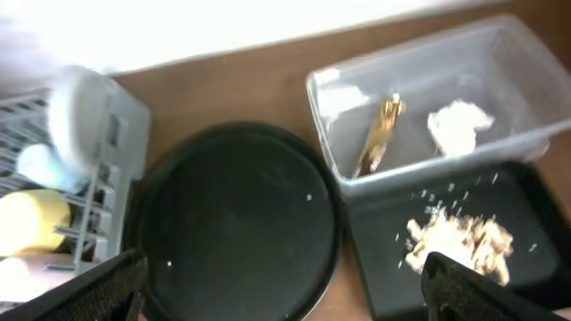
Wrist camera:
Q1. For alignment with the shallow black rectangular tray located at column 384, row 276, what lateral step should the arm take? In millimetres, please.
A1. Centering the tool tip on the shallow black rectangular tray located at column 384, row 276 calls for a sideways translation of 141 millimetres right.

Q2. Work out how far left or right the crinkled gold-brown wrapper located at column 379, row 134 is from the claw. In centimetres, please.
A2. Seen from the wrist camera, the crinkled gold-brown wrapper located at column 379, row 134 is offset from the fingertips by 15.2 centimetres right.

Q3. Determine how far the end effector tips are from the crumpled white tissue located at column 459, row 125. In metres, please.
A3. The straight-line distance between the gripper tips and the crumpled white tissue located at column 459, row 125 is 0.426 metres.

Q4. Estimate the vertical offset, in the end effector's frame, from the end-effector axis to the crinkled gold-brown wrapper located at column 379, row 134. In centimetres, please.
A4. The up/down move of the end effector in its own frame that lines it up with the crinkled gold-brown wrapper located at column 379, row 134 is 8.4 centimetres down.

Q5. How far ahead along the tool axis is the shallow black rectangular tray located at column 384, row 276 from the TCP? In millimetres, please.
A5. Moving straight along its axis, the tool tip reaches the level of the shallow black rectangular tray located at column 384, row 276 after 230 millimetres.

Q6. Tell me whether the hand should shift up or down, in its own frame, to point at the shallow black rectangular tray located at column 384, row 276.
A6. To aim directly at the shallow black rectangular tray located at column 384, row 276, the end effector must shift, in its own frame, down.

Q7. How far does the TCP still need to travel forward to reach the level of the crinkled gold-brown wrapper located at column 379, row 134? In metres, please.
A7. Ignoring sideways offset, the crinkled gold-brown wrapper located at column 379, row 134 is ahead of the fingertips along the gripper's axis by 0.368 metres.

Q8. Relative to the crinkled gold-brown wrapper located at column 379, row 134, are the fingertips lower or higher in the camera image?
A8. In the camera image, the fingertips appear lower than the crinkled gold-brown wrapper located at column 379, row 134.

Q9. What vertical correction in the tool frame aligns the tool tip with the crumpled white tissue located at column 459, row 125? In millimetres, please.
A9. The TCP, moving up or down in the end effector's frame to center on the crumpled white tissue located at column 459, row 125, needs to go 58 millimetres down.

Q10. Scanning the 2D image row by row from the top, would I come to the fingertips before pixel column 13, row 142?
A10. No.

